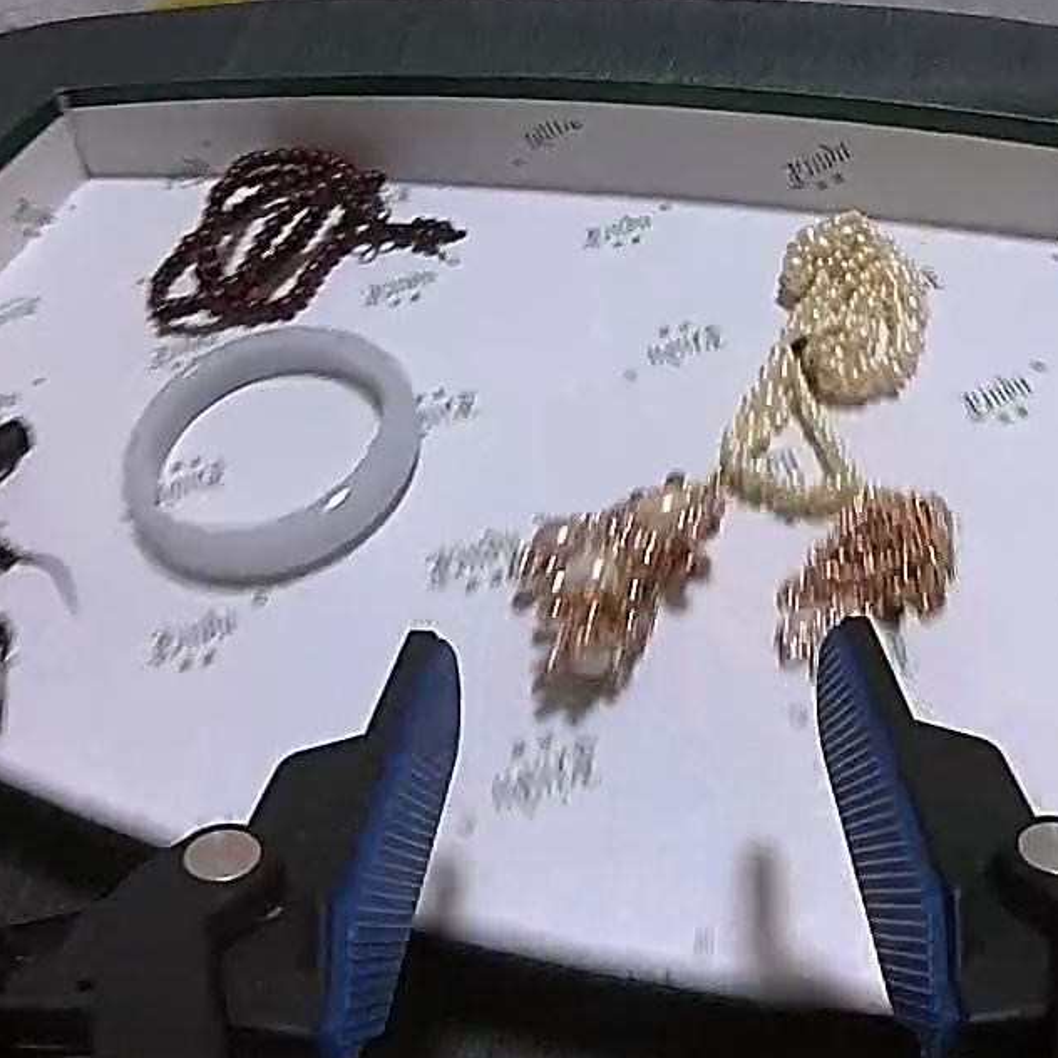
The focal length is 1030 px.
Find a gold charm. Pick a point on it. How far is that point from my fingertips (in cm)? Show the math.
Where the fingertips would meet: at (649, 685), depth: about 12.9 cm
Gold charm: at (881, 561), depth: about 18.1 cm
Forward = object depth - fingertip depth = 18.1 - 12.9 = 5.2 cm
Right of the fingertips: about 4.2 cm
Down from the fingertips: about -0.8 cm
Straight-line distance = sqrt(forward^2 + right^2 + down^2) = sqrt(5.2^2 + 4.2^2 + (-0.8)^2) = 6.7 cm
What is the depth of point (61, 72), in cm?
41.5
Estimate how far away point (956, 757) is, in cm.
9.1
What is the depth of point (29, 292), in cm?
27.0
